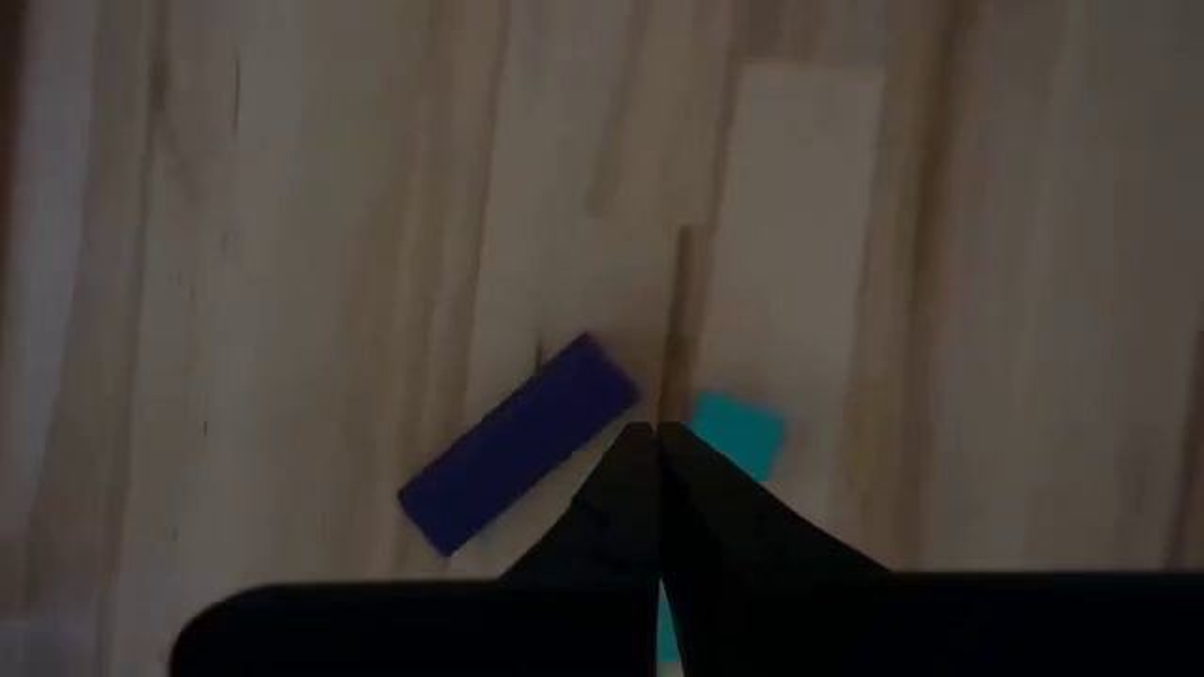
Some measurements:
Input: Is the width of the purple block above 5 centimeters? (Y/N)
Output: N
Input: What is the longest dimension of the purple block? Give it in cm. Tell me briefly.
Output: Along its longest axis, the purple block measures 7.4 centimeters.
Input: The purple block is how far from the camera? Give it in cm. Answer in a sentence.
Output: Judging by eye, the purple block is 17.3 centimeters from the camera.
